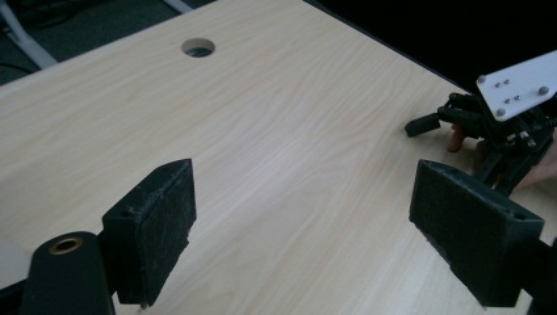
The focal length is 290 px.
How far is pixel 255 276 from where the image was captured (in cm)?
25.5

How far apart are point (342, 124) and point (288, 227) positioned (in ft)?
0.544

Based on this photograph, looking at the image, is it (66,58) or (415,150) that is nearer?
(415,150)

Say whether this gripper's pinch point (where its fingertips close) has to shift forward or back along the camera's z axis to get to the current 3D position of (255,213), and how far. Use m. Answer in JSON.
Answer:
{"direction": "forward", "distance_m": 0.177}

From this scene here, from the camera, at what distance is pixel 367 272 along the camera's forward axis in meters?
0.272

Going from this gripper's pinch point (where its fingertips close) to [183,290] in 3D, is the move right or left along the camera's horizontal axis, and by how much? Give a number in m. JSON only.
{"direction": "left", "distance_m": 0.090}

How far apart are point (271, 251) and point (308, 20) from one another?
1.375 ft

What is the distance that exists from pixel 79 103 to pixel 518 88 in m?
0.460

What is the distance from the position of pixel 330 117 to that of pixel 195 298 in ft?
0.870

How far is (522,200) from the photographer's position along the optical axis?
13.74 inches

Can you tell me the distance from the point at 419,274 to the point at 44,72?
492 millimetres

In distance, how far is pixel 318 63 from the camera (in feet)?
1.462

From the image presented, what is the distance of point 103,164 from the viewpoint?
0.296 metres

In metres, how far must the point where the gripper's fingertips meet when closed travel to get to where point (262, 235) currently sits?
0.181

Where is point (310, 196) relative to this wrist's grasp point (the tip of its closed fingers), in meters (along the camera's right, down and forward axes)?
(0.026, 0.036, 0.197)

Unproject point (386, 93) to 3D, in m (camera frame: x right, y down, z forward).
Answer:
(0.166, -0.095, 0.429)

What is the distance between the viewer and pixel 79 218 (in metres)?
0.261

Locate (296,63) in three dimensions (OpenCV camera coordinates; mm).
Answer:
(29, -144, 438)

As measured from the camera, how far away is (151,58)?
1.302 ft

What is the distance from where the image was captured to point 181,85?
0.375 metres

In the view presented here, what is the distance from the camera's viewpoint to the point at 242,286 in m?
0.249

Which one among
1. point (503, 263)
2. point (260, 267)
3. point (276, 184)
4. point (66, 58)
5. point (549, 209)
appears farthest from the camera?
point (66, 58)

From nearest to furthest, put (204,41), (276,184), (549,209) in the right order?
(276,184) < (549,209) < (204,41)

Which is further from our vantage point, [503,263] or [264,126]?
[264,126]

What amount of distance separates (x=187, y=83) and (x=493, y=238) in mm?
375

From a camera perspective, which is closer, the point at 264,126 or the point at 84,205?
the point at 84,205

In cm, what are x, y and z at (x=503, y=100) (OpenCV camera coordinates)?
(20.8, -5.2, 25.9)
